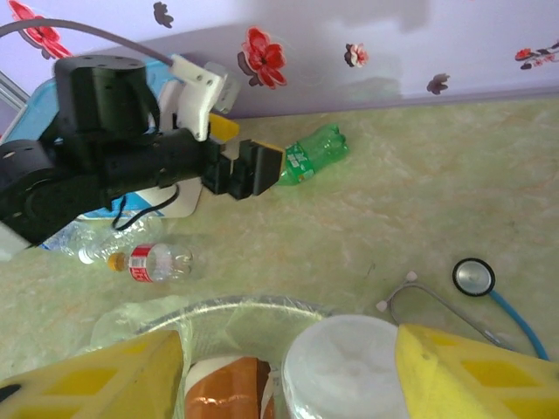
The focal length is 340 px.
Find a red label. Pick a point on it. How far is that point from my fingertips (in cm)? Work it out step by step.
Where the fingertips would meet: pixel (288, 343), depth ~ 9.3 cm
Red label: pixel (138, 257), depth ~ 51.2 cm
Forward = object depth - fingertip depth = 51.2 - 9.3 = 41.9 cm
Right of the fingertips ~ -21.8 cm
Down from the fingertips ~ 3.6 cm
Distance = sqrt(forward**2 + right**2 + down**2) = sqrt(41.9**2 + (-21.8)**2 + 3.6**2) = 47.4 cm
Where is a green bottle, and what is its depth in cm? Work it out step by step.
Pixel: (320, 148)
Opposite edges: (298, 140), (317, 171)
Apparent size = sqrt((317 - 298)**2 + (171 - 140)**2) = 36 px
True size ~ 5.8 cm
Distance from the camera = focal length * true size / apparent size = 340 * 5.8 / 36 = 54.8 cm
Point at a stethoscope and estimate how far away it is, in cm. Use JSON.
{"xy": [472, 274], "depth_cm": 40.1}
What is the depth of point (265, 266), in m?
0.510
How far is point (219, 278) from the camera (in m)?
0.523
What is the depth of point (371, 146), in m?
0.563
